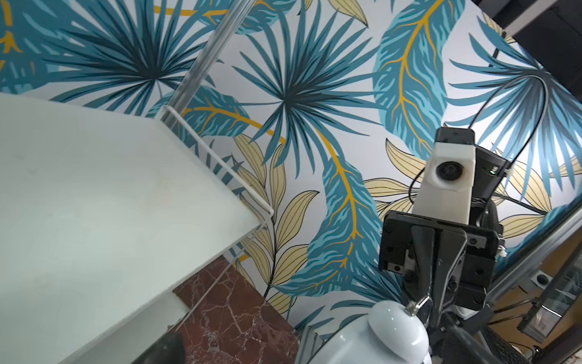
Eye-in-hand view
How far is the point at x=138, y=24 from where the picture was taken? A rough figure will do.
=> 62 centimetres
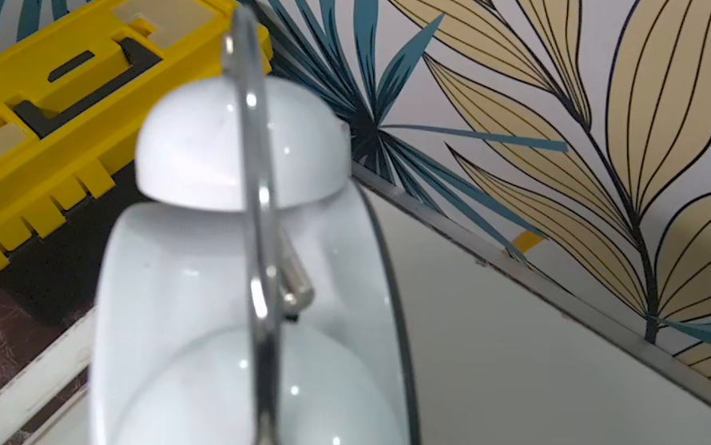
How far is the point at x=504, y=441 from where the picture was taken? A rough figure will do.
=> 15 centimetres
